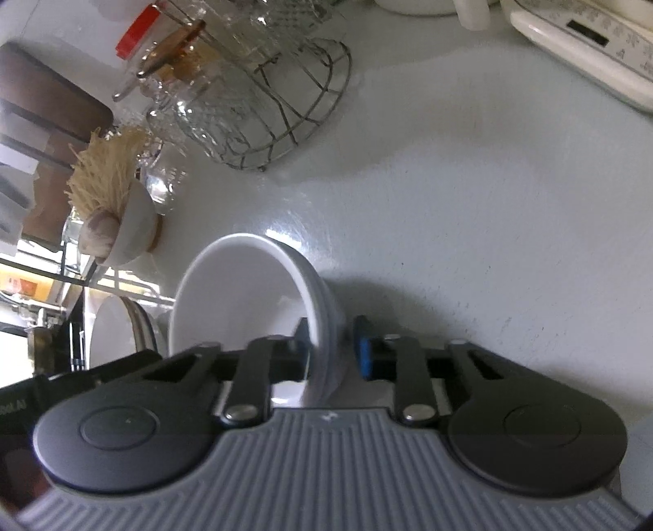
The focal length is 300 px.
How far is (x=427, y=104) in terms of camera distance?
187 millimetres

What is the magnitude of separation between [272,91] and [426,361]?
11.34 inches

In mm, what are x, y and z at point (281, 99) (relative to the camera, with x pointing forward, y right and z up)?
(231, -43, 130)

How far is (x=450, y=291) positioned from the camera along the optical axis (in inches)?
6.00

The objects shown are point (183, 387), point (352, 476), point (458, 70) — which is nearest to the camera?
point (352, 476)

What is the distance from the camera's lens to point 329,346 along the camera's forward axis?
0.113 meters

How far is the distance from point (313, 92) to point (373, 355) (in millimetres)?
231

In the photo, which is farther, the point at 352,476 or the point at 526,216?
the point at 526,216

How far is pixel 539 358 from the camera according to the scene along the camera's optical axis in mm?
119

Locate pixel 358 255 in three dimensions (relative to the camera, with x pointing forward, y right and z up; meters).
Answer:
(0.187, 0.017, -0.001)

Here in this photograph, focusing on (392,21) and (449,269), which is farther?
(392,21)

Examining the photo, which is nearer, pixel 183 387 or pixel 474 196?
pixel 183 387

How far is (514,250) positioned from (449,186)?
2.13 inches

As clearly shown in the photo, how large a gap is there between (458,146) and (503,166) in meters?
0.032

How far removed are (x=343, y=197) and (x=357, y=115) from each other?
7.0 cm

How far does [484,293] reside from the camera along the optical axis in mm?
143

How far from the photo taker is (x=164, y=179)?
36.7 centimetres

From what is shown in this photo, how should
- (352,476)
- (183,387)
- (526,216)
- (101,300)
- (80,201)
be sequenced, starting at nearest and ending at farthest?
(352,476), (183,387), (526,216), (80,201), (101,300)

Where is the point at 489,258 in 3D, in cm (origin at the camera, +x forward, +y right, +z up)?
(14.6, 8.4, -0.3)

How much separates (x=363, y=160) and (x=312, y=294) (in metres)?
0.121

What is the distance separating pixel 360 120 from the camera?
0.214 metres

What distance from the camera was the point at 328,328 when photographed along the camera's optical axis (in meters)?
0.114

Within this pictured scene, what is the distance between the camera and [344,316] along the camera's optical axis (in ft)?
0.578
